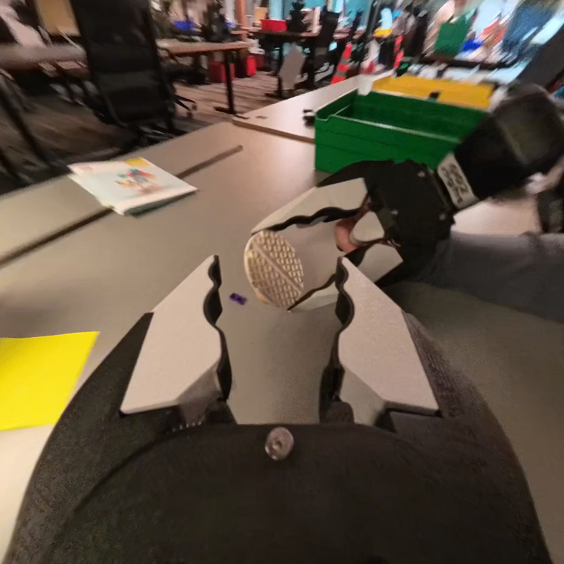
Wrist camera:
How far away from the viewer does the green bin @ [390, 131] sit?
374mm.
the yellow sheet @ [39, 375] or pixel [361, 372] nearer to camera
Pixel [361, 372] sits closer.
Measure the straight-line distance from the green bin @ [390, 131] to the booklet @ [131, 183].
I'd say 430mm.
